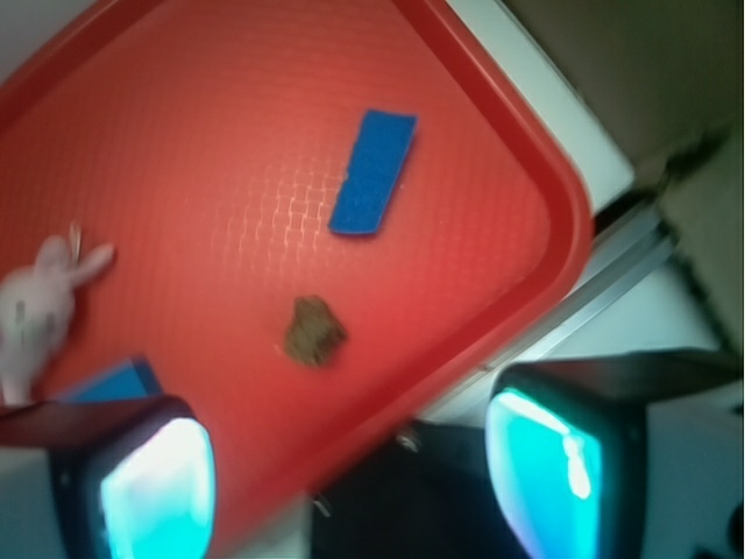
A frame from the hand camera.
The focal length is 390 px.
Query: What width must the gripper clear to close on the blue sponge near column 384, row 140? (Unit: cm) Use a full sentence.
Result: A grasp on the blue sponge near column 384, row 140 requires a jaw opening of about 2.7 centimeters.
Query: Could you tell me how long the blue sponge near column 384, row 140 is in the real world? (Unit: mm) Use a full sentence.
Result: In the real world, the longest dimension of the blue sponge near column 384, row 140 is about 71 millimeters.
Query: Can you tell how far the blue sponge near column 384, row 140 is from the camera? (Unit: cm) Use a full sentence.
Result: The distance from the camera to the blue sponge near column 384, row 140 is 21.0 centimeters.
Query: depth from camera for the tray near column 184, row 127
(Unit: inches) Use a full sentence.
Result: The tray near column 184, row 127 appears at a camera distance of 8.7 inches.
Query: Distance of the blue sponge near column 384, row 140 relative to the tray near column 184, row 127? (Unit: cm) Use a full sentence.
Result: The tray near column 184, row 127 and the blue sponge near column 384, row 140 sit about 11.9 centimeters from each other.
